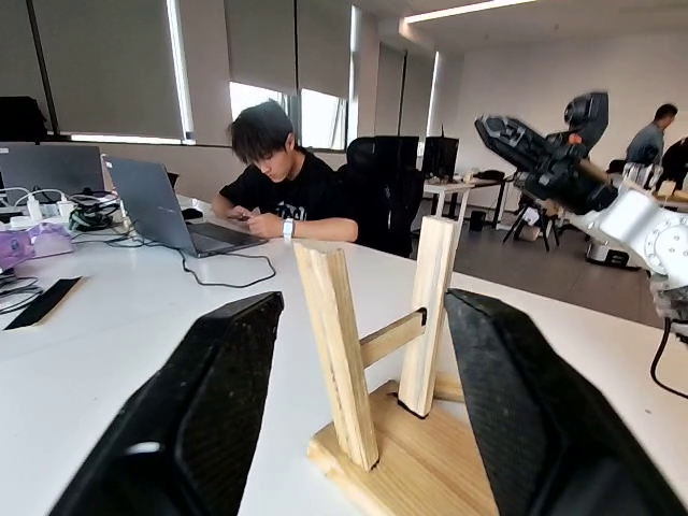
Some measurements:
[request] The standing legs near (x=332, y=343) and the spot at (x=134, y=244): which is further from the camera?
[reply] The spot at (x=134, y=244).
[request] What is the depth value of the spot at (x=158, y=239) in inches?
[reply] Around 34.8 in.
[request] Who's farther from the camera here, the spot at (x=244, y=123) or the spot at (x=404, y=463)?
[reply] The spot at (x=244, y=123).
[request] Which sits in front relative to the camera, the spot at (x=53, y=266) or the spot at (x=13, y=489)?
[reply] The spot at (x=13, y=489).
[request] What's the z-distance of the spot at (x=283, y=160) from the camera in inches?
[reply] Around 41.2 in.
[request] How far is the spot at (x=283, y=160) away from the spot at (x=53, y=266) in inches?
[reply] Around 25.7 in.
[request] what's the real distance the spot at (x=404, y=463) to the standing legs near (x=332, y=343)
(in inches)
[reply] Around 5.8 in.
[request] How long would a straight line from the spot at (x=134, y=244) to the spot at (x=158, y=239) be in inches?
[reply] Around 3.4 in.
